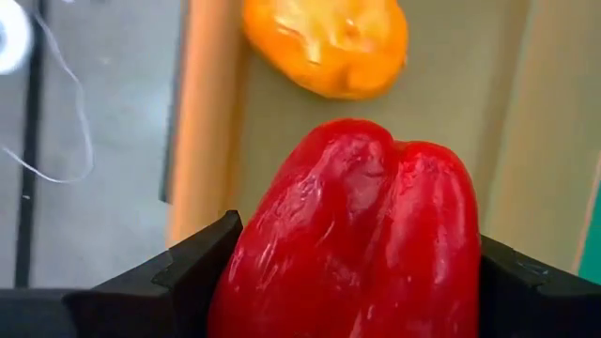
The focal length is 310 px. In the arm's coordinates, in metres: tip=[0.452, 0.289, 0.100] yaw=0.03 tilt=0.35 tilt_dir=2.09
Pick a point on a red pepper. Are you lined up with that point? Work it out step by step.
Red pepper: at (353, 267)
Where the gripper would land: (331, 224)
Gap right in the picture ≈ 0.008 m
Gap up in the picture ≈ 0.000 m
Picture right, in the arm's axes = (cos(yaw), sin(yaw)) = (cos(0.03), sin(0.03)) = (1.000, 0.030)
Picture up, in the arm's axes = (-sin(yaw), cos(yaw)) = (-0.030, 1.000)
Move = gap right × picture right + gap up × picture up = 0.008 × (1.000, 0.030) + 0.000 × (-0.030, 1.000) = (0.008, 0.000) m
Target = tip + move = (0.452, 0.289) + (0.008, 0.000) = (0.460, 0.289) m
Distance to move = √(0.008² + 0.000²) = 0.008 m
Lined up (within 0.02 m)? 0.008 < 0.02, so yes
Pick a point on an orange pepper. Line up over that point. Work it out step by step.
Orange pepper: at (334, 41)
Where the gripper would land: (331, 224)
Gap right in the picture ≈ -0.002 m
Gap up in the picture ≈ 0.079 m
Picture right, in the arm's axes = (cos(yaw), sin(yaw)) = (cos(0.03), sin(0.03)) = (1.000, 0.030)
Picture up, in the arm's axes = (-sin(yaw), cos(yaw)) = (-0.030, 1.000)
Move = gap right × picture right + gap up × picture up = -0.002 × (1.000, 0.030) + 0.079 × (-0.030, 1.000) = (-0.004, 0.079) m
Target = tip + move = (0.452, 0.289) + (-0.004, 0.079) = (0.448, 0.368) m
Distance to move = √((-0.004)² + 0.079²) = 0.079 m
Already lined up (within 0.02 m)? 0.079 ≥ 0.02, so no
